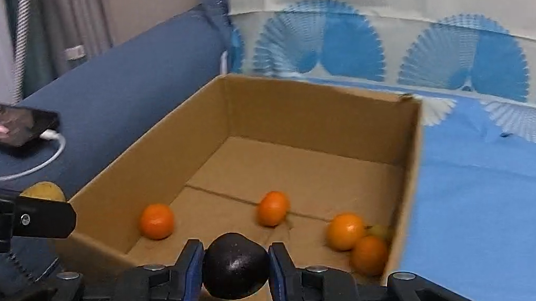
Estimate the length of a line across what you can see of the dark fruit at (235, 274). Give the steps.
True size ≈ 2.4 cm
Edges: (235, 233), (235, 299)
Apparent size = 299 − 233 = 66 px
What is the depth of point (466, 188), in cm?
48.0
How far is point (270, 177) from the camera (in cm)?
51.4
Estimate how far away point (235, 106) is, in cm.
57.7
